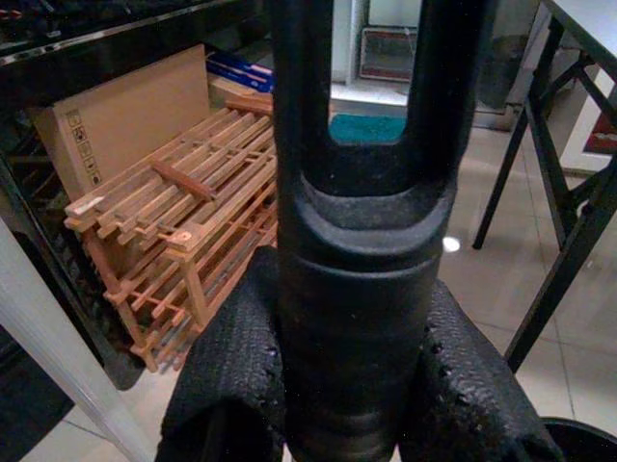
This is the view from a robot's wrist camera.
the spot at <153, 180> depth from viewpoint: 714 millimetres.
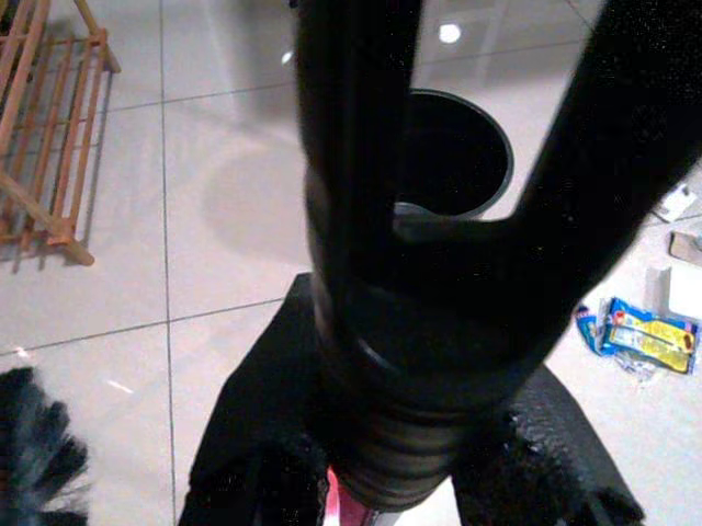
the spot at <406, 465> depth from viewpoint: 62 millimetres.
